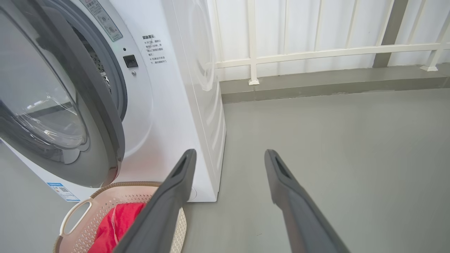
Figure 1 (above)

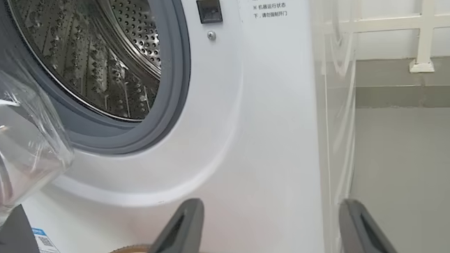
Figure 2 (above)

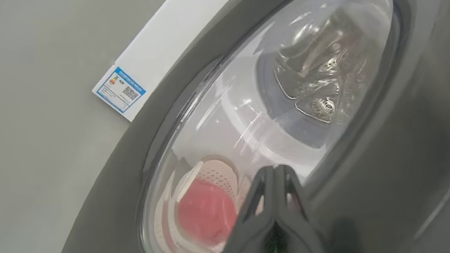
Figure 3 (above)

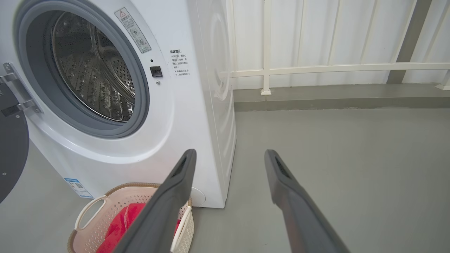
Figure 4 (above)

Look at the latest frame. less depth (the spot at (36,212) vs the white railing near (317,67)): The spot at (36,212).
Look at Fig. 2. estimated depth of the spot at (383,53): 112 cm.
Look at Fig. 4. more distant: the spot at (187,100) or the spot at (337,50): The spot at (337,50).
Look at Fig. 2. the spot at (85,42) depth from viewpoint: 72 cm.
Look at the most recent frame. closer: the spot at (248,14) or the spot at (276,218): The spot at (276,218).
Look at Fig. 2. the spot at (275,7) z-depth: 29 cm.
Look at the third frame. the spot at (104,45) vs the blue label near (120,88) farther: The spot at (104,45).
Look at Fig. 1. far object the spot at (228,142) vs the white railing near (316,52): The white railing near (316,52).
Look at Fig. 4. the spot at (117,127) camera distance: 49 cm.
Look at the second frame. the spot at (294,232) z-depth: 42 cm.
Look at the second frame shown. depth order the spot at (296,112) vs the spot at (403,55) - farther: The spot at (403,55).
